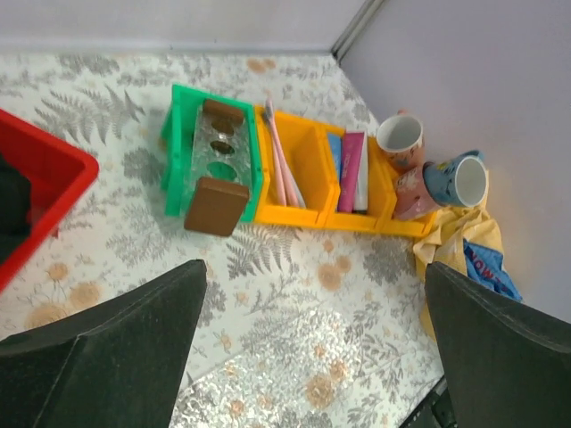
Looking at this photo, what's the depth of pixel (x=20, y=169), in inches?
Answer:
18 inches, roughly.
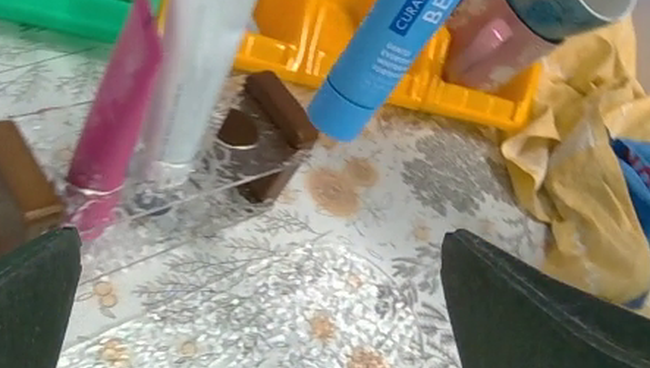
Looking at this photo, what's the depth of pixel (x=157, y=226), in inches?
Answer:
15 inches, roughly.
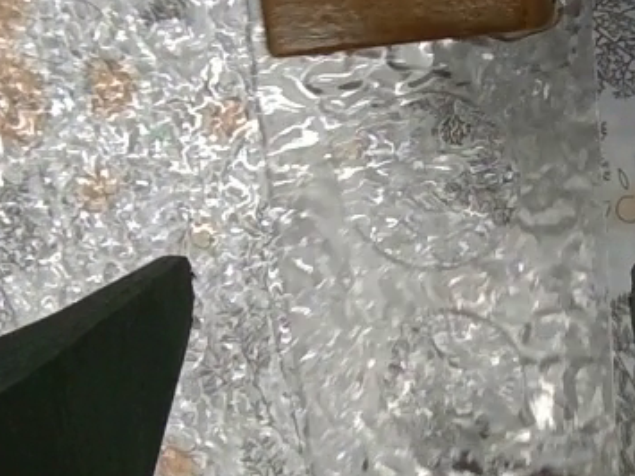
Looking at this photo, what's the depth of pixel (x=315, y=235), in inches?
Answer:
10 inches, roughly.
